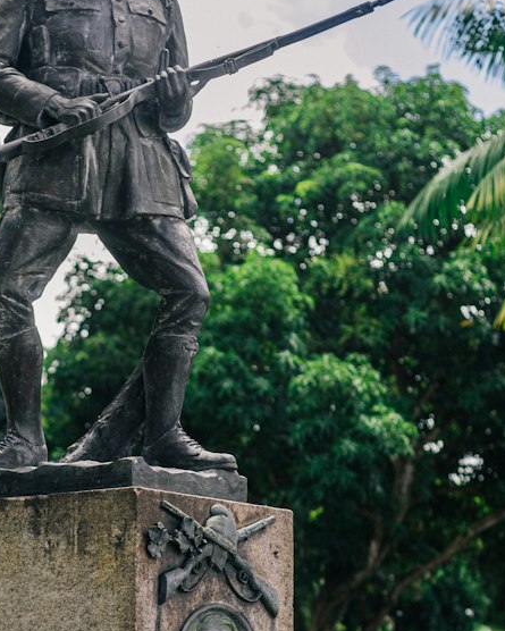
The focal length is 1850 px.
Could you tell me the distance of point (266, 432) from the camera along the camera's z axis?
21735mm

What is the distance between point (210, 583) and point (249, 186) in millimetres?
18837

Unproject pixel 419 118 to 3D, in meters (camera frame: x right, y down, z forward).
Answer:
(2.15, -2.53, 24.20)

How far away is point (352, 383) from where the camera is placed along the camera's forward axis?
21.3m

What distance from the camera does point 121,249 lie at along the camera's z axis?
241 inches

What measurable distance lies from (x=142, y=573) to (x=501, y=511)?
758 inches

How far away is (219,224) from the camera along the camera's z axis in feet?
77.3

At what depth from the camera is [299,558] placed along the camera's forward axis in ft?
77.5

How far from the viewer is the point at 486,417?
23.1m

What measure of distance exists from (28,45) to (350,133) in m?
18.0

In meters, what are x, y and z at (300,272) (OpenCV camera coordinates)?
(0.61, -0.55, 23.97)

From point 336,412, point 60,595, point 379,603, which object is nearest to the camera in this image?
point 60,595

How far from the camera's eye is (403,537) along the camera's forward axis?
24129 millimetres

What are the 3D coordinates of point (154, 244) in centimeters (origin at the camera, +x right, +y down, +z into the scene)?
(-32, -23, 602)

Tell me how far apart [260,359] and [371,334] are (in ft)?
5.57

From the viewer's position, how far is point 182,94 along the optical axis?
238 inches

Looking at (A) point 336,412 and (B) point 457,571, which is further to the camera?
(B) point 457,571

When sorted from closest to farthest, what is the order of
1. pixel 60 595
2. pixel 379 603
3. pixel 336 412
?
pixel 60 595 < pixel 336 412 < pixel 379 603

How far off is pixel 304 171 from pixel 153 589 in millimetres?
18971

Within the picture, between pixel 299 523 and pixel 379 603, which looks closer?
pixel 299 523

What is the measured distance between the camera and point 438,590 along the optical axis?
28.3 metres

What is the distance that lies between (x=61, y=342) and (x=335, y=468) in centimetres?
441

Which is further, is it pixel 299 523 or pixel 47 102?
pixel 299 523
